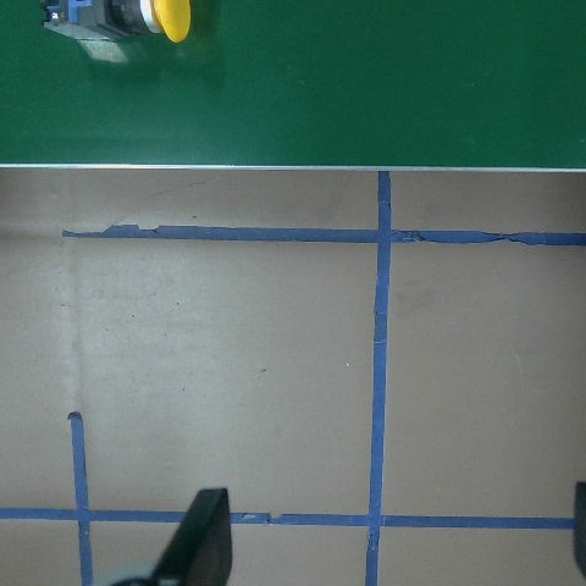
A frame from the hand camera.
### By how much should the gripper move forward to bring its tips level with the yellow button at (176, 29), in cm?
Around 19.8 cm to go.

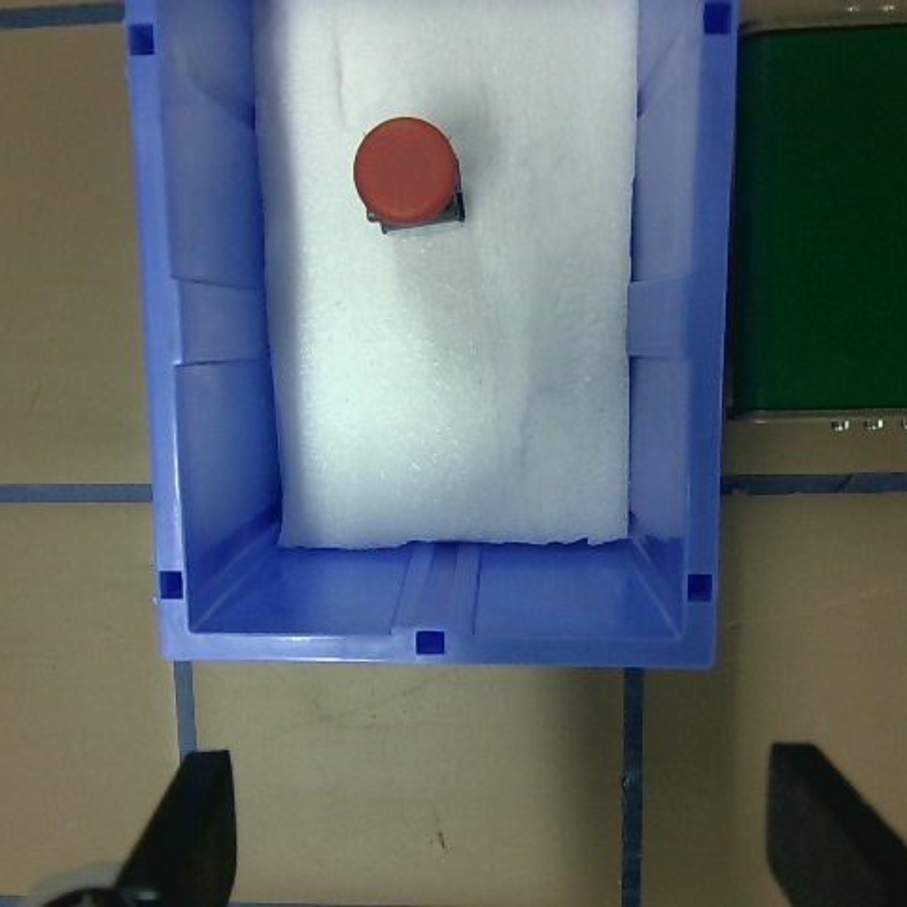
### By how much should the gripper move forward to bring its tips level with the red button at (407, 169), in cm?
Around 17.8 cm to go.

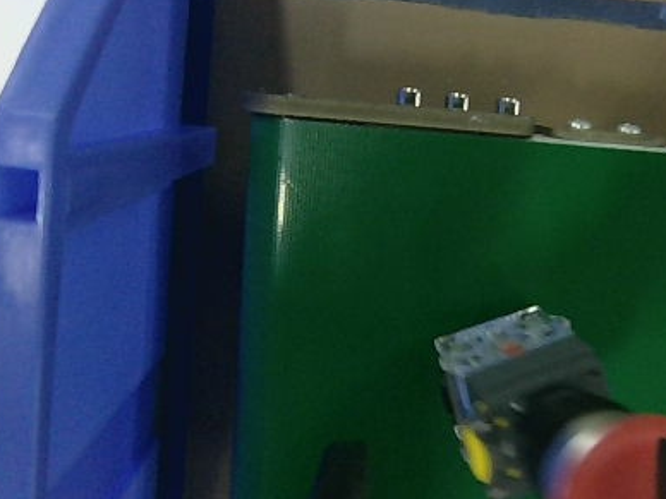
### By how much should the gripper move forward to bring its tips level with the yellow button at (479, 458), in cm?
Around 3.8 cm to go.

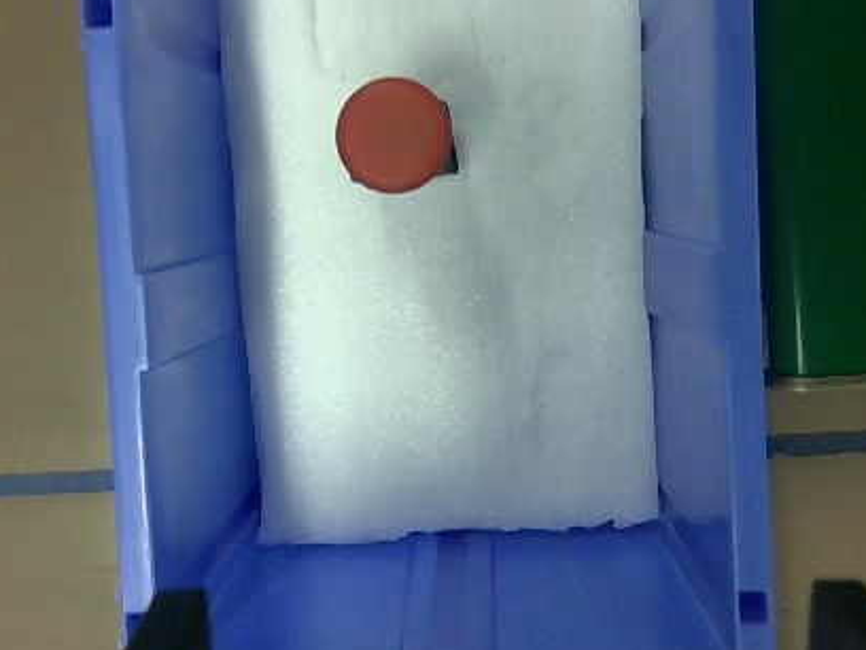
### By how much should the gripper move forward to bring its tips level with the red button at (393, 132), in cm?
Around 17.5 cm to go.

